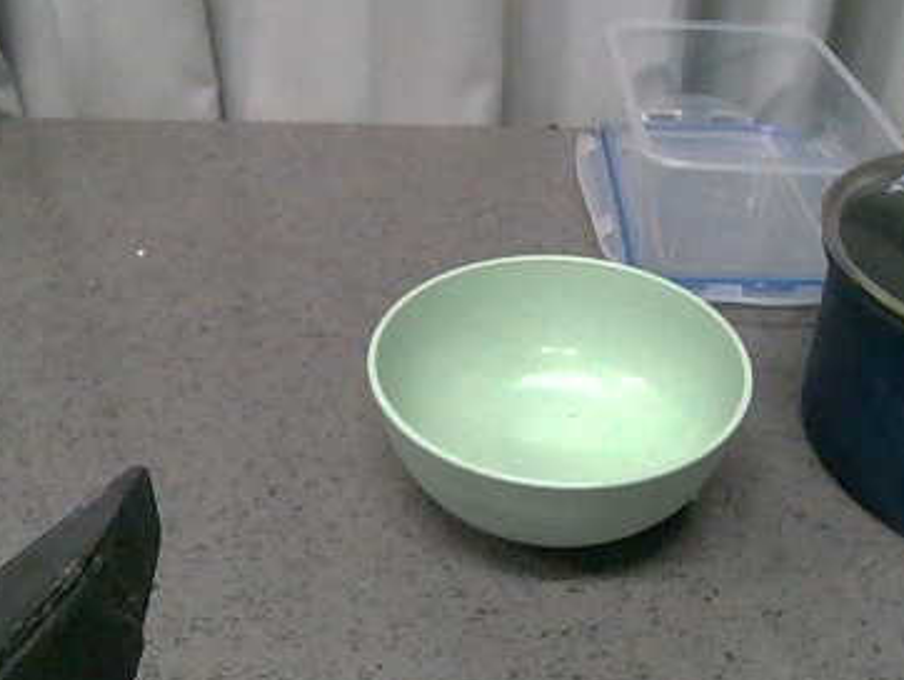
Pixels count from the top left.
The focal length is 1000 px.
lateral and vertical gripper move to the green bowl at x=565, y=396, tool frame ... right: 1.3 inches, down: 7.3 inches
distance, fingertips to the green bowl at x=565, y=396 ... 12.6 inches
